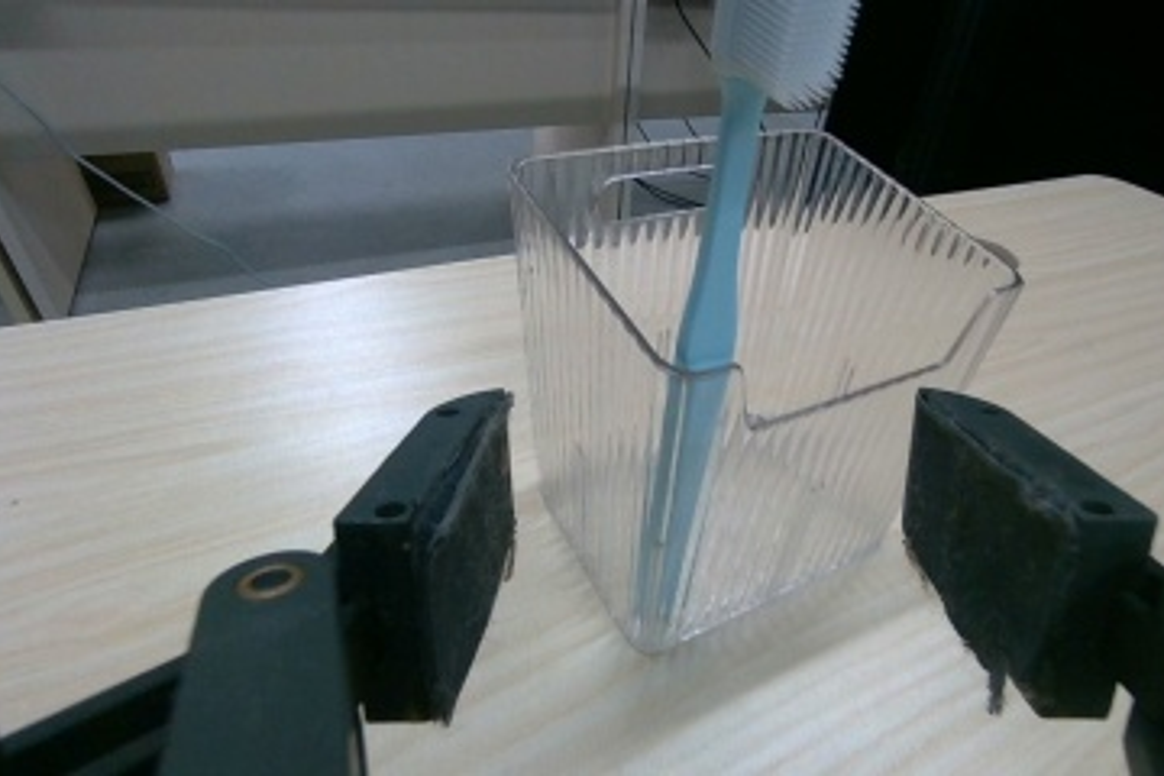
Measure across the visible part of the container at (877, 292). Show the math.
Real size ≈ 13.5 cm
Edge pixels: (759, 170), (797, 585)
Apparent size = √((797 − 759)² + (585 − 170)²) = 417 px
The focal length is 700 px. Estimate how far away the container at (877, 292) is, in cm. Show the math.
Depth = focal length × real size / apparent size = 700 × 13.5 / 417 = 22.7 cm
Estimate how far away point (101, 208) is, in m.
1.77
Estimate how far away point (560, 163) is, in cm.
19.9
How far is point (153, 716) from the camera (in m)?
0.06
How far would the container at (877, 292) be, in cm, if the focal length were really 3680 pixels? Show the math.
Depth = focal length × real size / apparent size = 3680 × 13.5 / 417 = 119.1 cm
